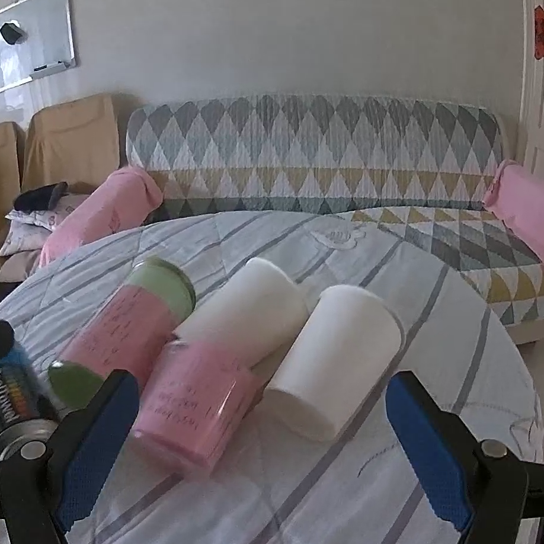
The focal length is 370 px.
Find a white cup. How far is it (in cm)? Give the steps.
Position in the image: (351, 338)
Edges: (296, 431), (376, 295)
Size in pixels = sqrt((376 - 296)^2 + (431 - 295)^2) = 158 px
Real size: about 10.2 cm
Distance = focal length * real size / size in pixels = 370 * 10.2 / 158 = 23.9 cm
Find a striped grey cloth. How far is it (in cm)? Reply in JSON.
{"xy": [304, 541], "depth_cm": 16.1}
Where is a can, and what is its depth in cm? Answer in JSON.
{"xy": [12, 410], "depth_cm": 17.2}
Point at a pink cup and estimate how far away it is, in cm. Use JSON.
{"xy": [200, 393], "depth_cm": 19.7}
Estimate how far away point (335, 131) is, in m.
1.270
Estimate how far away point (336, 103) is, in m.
1.285
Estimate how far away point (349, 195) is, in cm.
133.5
